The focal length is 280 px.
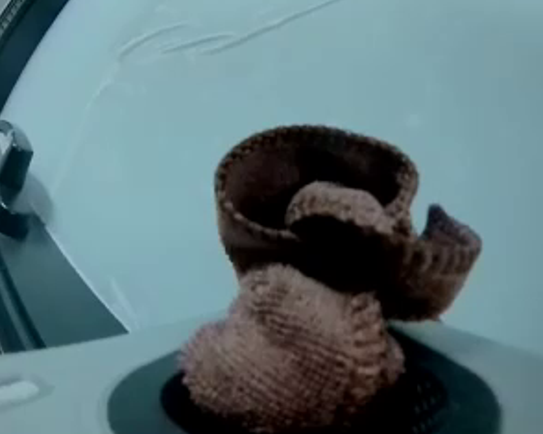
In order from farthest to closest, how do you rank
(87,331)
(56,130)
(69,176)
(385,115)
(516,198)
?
(56,130) > (69,176) > (87,331) > (385,115) > (516,198)

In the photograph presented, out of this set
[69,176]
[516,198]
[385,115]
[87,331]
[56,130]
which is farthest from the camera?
[56,130]

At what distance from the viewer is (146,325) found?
0.534 ft

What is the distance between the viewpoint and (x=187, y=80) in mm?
183

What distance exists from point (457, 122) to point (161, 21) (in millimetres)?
266

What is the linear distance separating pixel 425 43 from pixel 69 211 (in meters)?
0.290

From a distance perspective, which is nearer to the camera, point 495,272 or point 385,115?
point 495,272

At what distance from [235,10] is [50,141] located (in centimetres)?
24.7

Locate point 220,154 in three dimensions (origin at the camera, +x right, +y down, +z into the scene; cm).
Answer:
(-3.0, -3.5, 15.7)

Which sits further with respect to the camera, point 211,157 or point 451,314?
point 211,157

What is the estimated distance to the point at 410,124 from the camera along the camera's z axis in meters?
0.114

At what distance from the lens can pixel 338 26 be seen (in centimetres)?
13.8

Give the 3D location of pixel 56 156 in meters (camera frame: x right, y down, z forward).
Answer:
(-0.223, -0.054, 0.251)

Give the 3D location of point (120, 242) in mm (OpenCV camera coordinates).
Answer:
(-101, 20, 182)

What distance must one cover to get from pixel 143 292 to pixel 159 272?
0.019m

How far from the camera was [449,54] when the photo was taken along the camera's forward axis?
0.355 ft

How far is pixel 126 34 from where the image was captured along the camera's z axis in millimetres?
243

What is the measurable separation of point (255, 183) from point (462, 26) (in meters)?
0.143

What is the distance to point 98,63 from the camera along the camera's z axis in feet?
0.830

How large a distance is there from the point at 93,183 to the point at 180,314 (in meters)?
0.134

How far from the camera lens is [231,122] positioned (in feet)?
0.519

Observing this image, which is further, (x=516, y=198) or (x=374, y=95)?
(x=374, y=95)

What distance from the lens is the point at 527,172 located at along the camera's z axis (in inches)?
3.48
